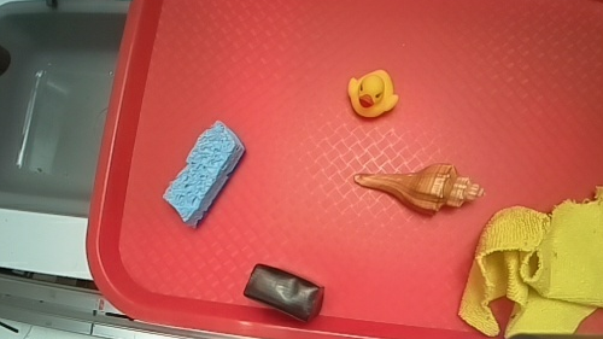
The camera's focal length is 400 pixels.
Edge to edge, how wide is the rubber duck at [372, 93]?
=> 3.1 cm.
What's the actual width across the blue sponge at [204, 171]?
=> 3.0 cm.
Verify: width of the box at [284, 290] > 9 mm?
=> Yes.
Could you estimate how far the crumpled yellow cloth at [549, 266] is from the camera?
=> 25.1 cm.
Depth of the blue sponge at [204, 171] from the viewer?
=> 27.1 cm.
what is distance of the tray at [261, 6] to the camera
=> 30.2 cm.
